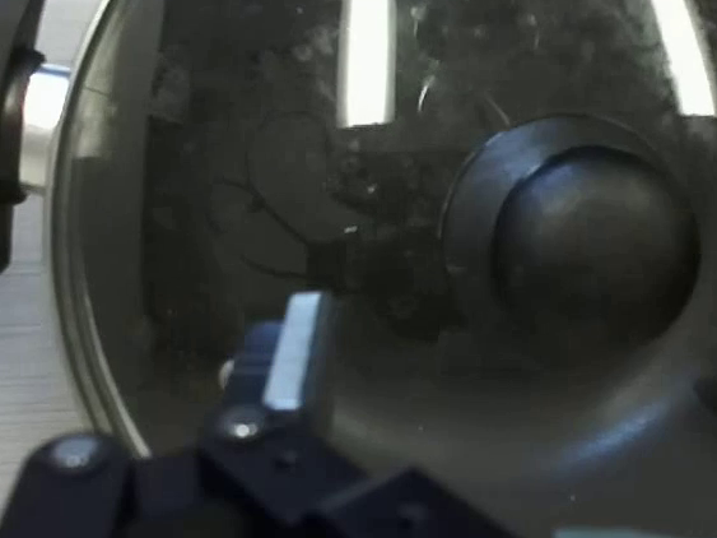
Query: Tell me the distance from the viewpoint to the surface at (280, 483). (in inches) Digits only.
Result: 4.2
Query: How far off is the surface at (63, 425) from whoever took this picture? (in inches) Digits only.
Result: 14.5
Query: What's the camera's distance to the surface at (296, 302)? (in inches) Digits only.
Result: 6.0
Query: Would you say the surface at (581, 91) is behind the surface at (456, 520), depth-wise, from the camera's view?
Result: yep
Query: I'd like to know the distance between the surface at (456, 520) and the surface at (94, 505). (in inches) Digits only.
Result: 1.5
